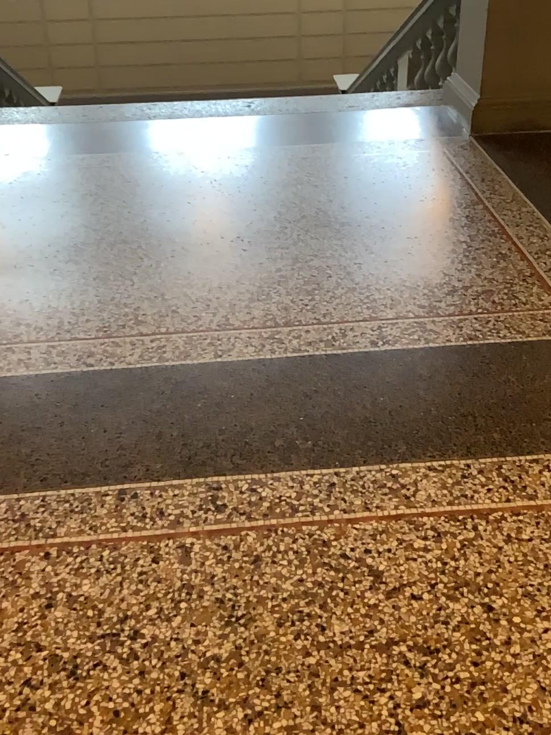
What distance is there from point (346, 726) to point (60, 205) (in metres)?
2.71

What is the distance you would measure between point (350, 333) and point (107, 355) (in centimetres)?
76

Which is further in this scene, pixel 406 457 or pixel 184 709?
pixel 406 457

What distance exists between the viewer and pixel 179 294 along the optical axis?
3.11 metres

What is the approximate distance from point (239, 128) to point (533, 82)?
152cm

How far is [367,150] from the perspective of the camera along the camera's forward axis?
4382 millimetres

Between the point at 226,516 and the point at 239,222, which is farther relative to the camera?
the point at 239,222

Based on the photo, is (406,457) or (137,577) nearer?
(137,577)

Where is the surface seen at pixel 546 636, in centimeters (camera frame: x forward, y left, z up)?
(185, -54, -53)

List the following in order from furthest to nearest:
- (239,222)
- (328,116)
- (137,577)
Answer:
(328,116) → (239,222) → (137,577)

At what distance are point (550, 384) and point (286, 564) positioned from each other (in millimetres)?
1016

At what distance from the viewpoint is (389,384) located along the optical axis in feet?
8.57

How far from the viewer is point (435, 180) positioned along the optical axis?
4004mm

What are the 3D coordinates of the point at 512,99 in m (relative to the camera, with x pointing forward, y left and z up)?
(4.44, -1.19, 1.34)

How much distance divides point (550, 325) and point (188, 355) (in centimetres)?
115

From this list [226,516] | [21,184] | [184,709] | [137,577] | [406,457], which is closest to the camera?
[184,709]

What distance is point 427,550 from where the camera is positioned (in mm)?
2058

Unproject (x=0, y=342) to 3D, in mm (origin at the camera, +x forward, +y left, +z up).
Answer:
(2868, 866, 81)

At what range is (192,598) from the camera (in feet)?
6.42

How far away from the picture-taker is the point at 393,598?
1944 mm

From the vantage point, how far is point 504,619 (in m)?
1.89

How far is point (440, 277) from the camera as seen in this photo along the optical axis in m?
3.17

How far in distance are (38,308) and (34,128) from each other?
2032 millimetres
